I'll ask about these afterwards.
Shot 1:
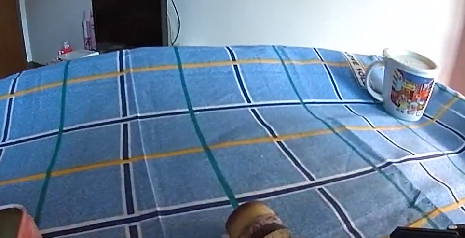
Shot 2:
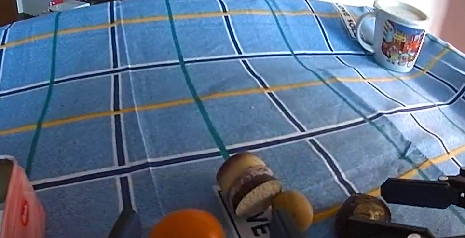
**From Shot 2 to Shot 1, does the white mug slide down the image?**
yes

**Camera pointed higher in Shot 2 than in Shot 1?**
no

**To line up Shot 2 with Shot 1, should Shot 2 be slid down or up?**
down

